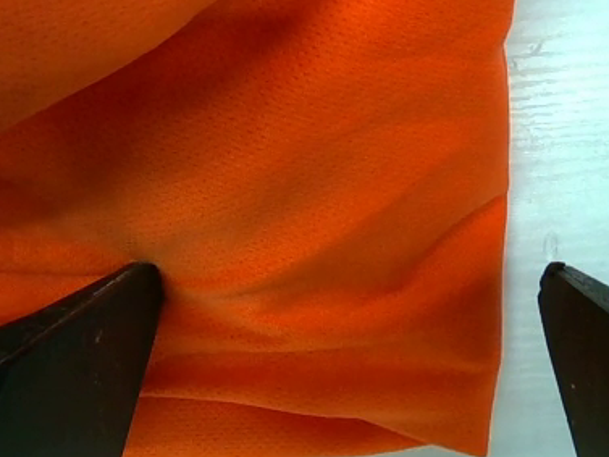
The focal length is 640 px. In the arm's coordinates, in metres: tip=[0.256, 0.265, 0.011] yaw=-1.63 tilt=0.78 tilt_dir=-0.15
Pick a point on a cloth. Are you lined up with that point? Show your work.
Cloth: at (193, 41)
Going straight down, the gripper lands at: (346, 280)
Gap right in the image ~ -0.030 m
Gap up in the image ~ 0.050 m
Image right, in the arm's axes = (cos(yaw), sin(yaw)) = (cos(-1.63), sin(-1.63)) = (-0.059, -0.998)
Image up, in the arm's axes = (-sin(yaw), cos(yaw)) = (0.998, -0.059)
Move = gap right * image right + gap up * image up = -0.030 * (-0.059, -0.998) + 0.050 * (0.998, -0.059) = (0.052, 0.027) m
New position = tip + move = (0.256, 0.265) + (0.052, 0.027) = (0.308, 0.292) m
Length of the move = sqrt(0.052**2 + 0.027**2) = 0.059 m
Lined up (within 0.02 m)? 0.059 >= 0.02, so no
